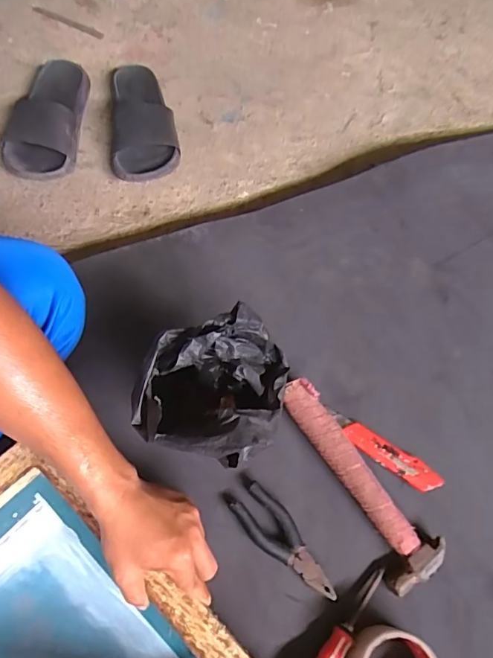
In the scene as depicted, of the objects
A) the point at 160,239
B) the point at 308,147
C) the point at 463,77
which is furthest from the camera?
the point at 463,77

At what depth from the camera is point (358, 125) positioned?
881 millimetres

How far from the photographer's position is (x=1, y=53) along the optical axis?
79.7cm

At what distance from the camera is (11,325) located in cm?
39.7

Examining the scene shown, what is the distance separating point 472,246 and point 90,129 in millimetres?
655

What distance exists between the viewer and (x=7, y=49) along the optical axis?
0.803m

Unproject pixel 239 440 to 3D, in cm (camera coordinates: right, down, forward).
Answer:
(-0.6, 9.6, 39.0)

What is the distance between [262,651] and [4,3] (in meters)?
1.122

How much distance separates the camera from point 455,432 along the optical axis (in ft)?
1.942

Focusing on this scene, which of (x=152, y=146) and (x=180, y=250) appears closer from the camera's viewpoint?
(x=180, y=250)

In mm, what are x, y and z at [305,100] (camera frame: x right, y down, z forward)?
(113, -443, 889)

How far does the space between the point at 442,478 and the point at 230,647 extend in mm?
313

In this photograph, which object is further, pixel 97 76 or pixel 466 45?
pixel 466 45

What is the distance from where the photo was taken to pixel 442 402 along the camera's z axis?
613 millimetres

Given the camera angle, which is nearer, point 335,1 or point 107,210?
point 107,210

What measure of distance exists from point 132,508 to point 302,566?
20.9cm

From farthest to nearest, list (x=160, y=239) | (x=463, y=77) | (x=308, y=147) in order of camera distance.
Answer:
(x=463, y=77) → (x=308, y=147) → (x=160, y=239)

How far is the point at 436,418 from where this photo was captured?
1.970 ft

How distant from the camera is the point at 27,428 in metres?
0.410

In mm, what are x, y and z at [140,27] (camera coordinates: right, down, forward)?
(-210, -597, 899)

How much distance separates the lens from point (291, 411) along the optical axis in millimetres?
571

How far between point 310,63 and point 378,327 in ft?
1.988

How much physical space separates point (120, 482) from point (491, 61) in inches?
44.17
